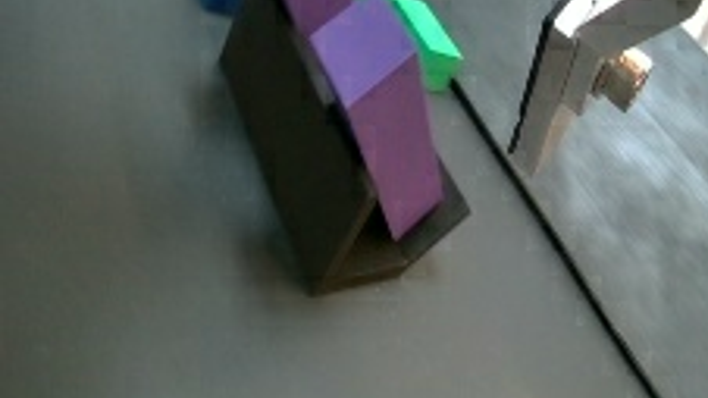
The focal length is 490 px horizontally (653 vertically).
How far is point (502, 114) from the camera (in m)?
0.43
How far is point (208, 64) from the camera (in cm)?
26.1
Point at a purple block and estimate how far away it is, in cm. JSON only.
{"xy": [368, 61], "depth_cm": 17.4}
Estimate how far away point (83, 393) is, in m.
0.14
